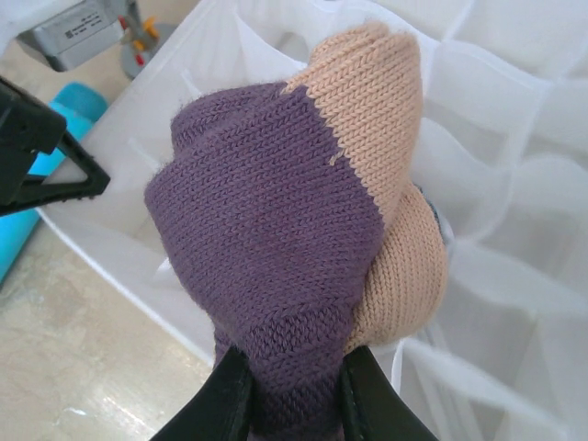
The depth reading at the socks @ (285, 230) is 3 inches.
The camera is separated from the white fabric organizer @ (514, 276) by 11 inches.
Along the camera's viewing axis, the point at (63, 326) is 13 inches out.
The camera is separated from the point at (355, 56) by 3 inches.
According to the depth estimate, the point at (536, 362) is 11 inches from the camera.
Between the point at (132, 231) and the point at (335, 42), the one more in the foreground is the point at (335, 42).
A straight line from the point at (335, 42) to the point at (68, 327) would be 14 inches long.
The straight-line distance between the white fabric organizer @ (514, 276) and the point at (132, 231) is 12 inches.
